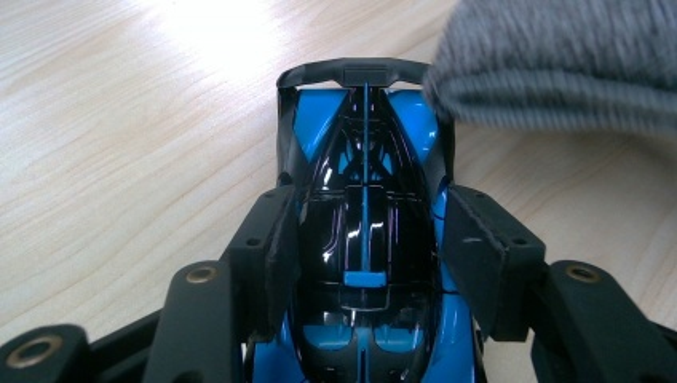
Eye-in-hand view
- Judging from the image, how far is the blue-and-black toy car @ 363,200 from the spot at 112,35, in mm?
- 199 millimetres
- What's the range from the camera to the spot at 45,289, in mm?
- 130 millimetres
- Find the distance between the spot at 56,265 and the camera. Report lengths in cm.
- 13.5 centimetres
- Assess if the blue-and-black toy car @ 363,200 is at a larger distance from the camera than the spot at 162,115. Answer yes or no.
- no
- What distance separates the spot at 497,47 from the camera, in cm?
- 9.9 centimetres
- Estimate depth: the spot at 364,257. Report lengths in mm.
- 87 millimetres
